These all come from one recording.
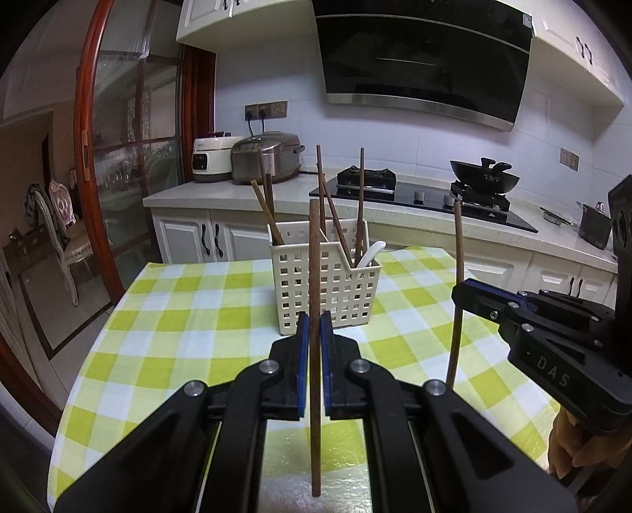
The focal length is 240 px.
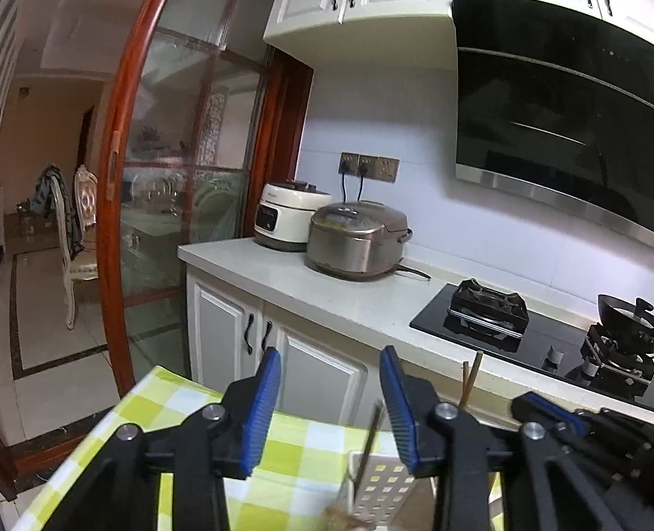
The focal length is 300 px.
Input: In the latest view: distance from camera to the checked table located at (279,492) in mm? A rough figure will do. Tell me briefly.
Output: 288 mm from the camera.
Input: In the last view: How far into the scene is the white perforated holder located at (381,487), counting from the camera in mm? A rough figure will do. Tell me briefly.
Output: Looks like 221 mm.
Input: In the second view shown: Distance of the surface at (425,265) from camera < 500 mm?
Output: No
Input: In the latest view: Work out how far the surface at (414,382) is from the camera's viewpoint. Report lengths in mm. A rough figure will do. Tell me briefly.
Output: Close to 94 mm.
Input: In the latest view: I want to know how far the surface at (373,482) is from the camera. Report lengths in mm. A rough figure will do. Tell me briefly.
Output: 219 mm, roughly.
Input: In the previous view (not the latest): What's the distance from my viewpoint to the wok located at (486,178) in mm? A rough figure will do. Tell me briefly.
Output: Looks like 650 mm.
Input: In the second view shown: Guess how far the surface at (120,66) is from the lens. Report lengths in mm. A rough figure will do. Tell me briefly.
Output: About 634 mm from the camera.
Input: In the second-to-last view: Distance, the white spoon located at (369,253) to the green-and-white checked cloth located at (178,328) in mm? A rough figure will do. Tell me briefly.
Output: 327 mm or so.
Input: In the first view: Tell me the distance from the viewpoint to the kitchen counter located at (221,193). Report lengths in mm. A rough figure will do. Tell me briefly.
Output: Roughly 817 mm.
